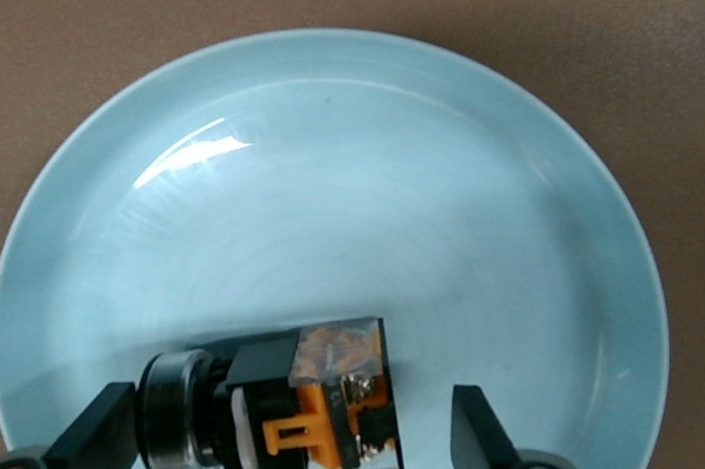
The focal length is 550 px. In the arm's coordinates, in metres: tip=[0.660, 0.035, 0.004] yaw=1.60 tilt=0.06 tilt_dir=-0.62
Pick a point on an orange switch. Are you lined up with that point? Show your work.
Orange switch: at (310, 410)
Spot straight below the gripper: (294, 416)
Error right in the picture ≈ 0.007 m
Error up in the picture ≈ 0.017 m
Picture right, in the arm's axes = (cos(yaw), sin(yaw)) = (cos(1.60), sin(1.60)) = (-0.029, 1.000)
Picture up, in the arm's axes = (-sin(yaw), cos(yaw)) = (-1.000, -0.029)
Move = error right * picture right + error up * picture up = 0.007 * (-0.029, 1.000) + 0.017 * (-1.000, -0.029) = (-0.017, 0.007) m
New position = tip + move = (0.660, 0.035) + (-0.017, 0.007) = (0.643, 0.042) m
Length of the move = sqrt((-0.017)^2 + 0.007^2) = 0.018 m
Lined up (within 0.02 m)? 0.018 < 0.02, so yes
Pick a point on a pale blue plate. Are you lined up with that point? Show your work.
Pale blue plate: at (337, 174)
Spot straight below the gripper: (294, 416)
Error right in the picture ≈ 0.015 m
Error up in the picture ≈ 0.073 m
Picture right, in the arm's axes = (cos(yaw), sin(yaw)) = (cos(1.60), sin(1.60)) = (-0.029, 1.000)
Picture up, in the arm's axes = (-sin(yaw), cos(yaw)) = (-1.000, -0.029)
Move = error right * picture right + error up * picture up = 0.015 * (-0.029, 1.000) + 0.073 * (-1.000, -0.029) = (-0.073, 0.013) m
New position = tip + move = (0.660, 0.035) + (-0.073, 0.013) = (0.587, 0.048) m
Length of the move = sqrt((-0.073)^2 + 0.013^2) = 0.074 m
Lined up (within 0.02 m)? 0.074 >= 0.02, so no
